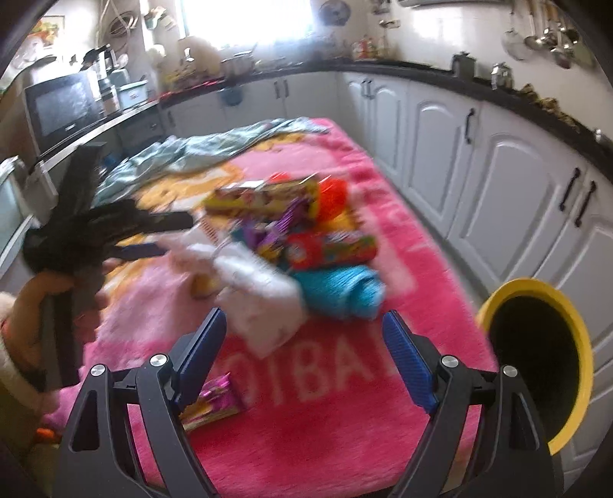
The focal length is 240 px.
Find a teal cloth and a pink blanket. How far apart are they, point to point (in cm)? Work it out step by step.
Teal cloth: pixel (352, 291), depth ≈ 16.6 cm
Pink blanket: pixel (330, 422), depth ≈ 13.4 cm
Gap across the image ≈ 9.4 cm
Depth gap = 16.6 − 13.4 = 3.2 cm
Straight-line distance = √(gap across the image² + depth gap²) = √(9.4² + 3.2²) = 9.9 cm
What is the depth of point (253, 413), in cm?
14.3
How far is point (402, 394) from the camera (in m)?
0.141
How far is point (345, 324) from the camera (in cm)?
19.1
